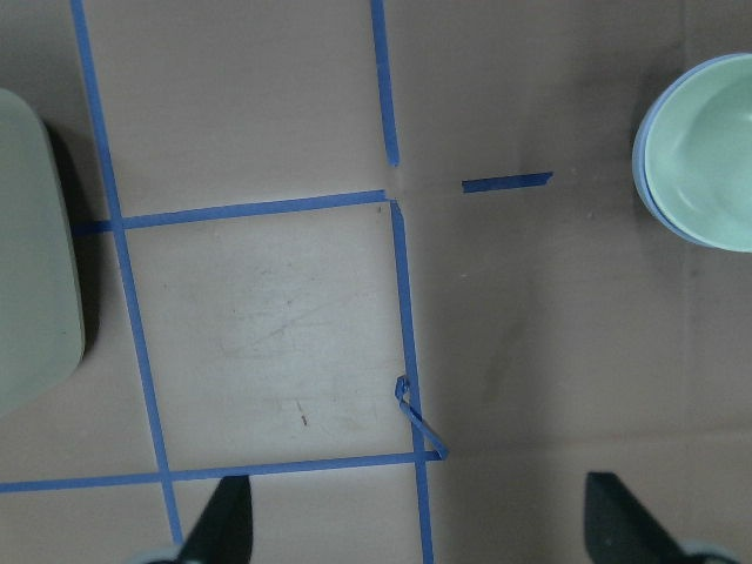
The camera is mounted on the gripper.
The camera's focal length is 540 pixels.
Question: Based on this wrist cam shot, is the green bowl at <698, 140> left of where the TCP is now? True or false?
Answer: False

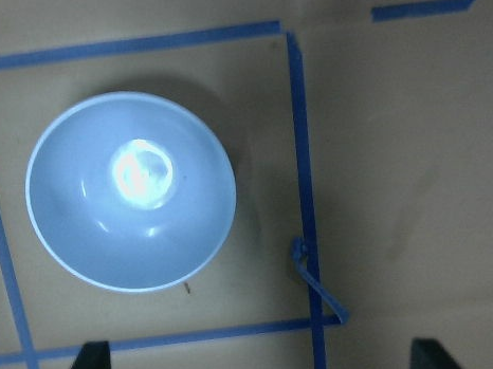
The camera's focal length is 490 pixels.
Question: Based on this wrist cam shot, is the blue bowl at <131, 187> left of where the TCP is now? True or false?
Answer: True

